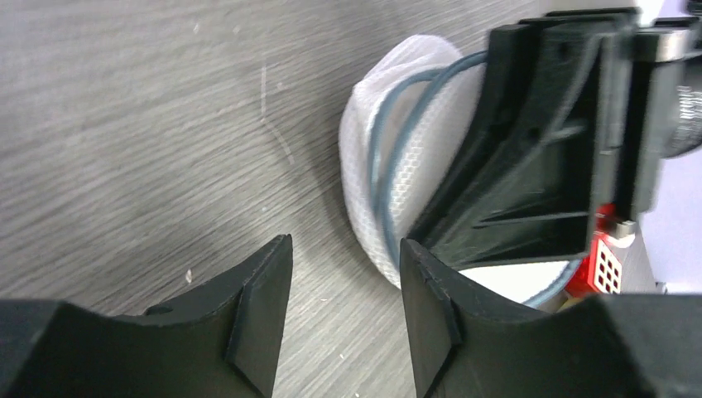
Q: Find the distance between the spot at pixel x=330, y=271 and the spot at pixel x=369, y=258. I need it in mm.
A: 31 mm
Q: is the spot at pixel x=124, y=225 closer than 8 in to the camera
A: yes
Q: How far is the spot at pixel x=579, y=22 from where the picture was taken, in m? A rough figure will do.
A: 0.14 m
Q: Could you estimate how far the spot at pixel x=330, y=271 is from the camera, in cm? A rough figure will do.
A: 21 cm
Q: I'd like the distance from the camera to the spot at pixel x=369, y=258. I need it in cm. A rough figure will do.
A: 23 cm
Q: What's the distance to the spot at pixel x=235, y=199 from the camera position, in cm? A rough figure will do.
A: 18 cm
